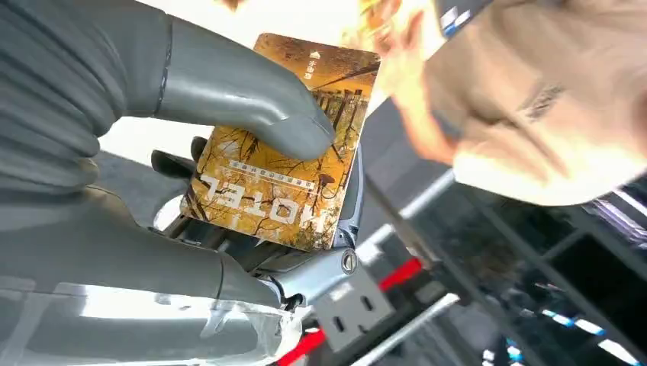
Measured from the camera, point (611, 46) is 0.645 meters away.
Seen from the camera, point (597, 91) lies at a depth of 0.652 meters.
The range from the camera to point (567, 107) is 0.676 meters.
Relative to the camera, point (598, 80) sits at a depth of 0.651 meters.
Point (567, 107) lies at a distance from point (597, 91) of about 0.055 meters.
A string stretched from point (598, 80) to point (611, 46) would measure 0.067 meters.
